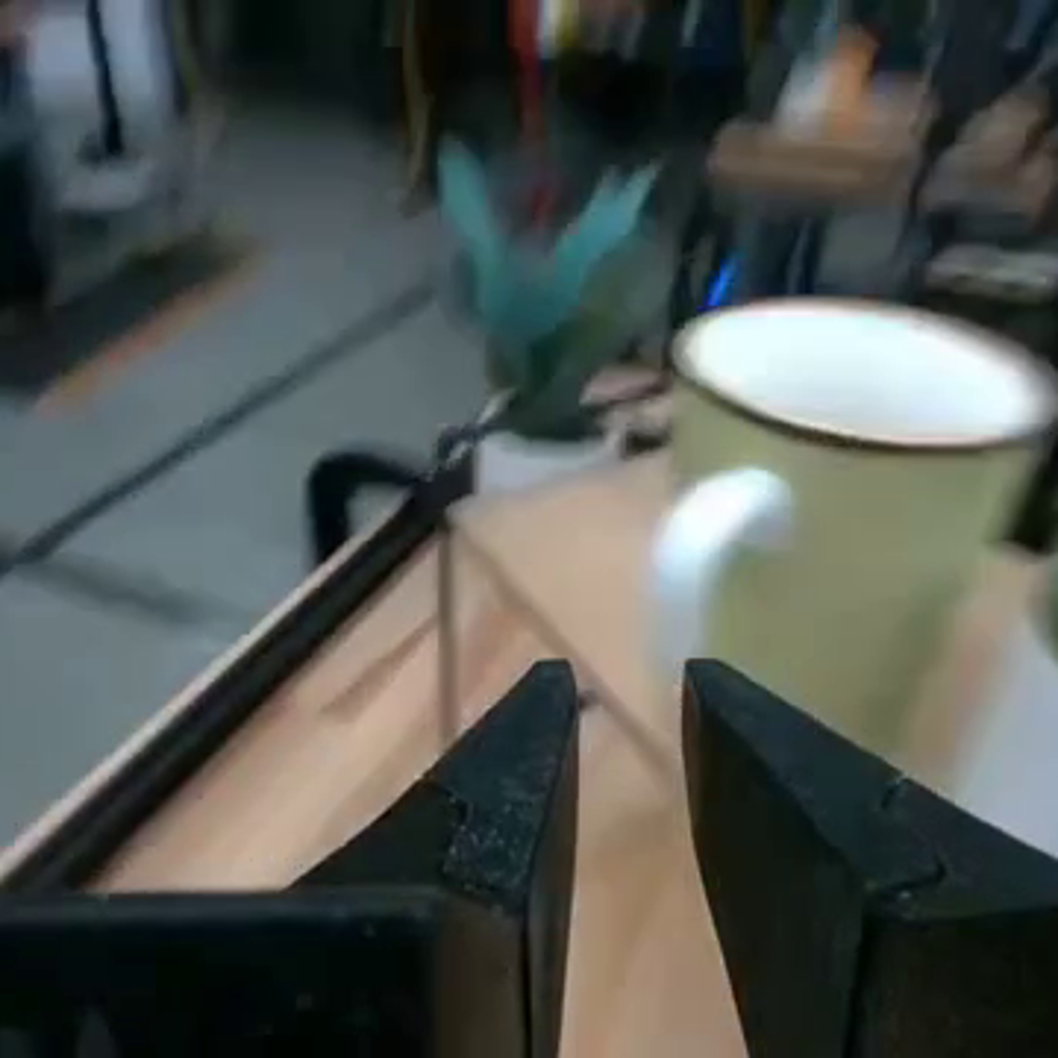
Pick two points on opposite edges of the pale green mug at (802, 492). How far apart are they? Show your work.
Actual size ≈ 8.0 cm
Opposite edges: (675, 444), (980, 559)
Size in pixels = √((980 − 675)² + (559 − 444)²) = 326 px
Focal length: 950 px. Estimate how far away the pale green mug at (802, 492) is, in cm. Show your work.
Distance from the camera = focal length × actual size ÷ size in pixels = 950 × 8.0 ÷ 326 = 23.3 cm
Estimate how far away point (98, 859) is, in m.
0.421
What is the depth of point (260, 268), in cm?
387.6
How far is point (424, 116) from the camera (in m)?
4.455
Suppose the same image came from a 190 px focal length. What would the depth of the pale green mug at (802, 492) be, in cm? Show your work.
Distance from the camera = focal length × actual size ÷ size in pixels = 190 × 8.0 ÷ 326 = 4.7 cm
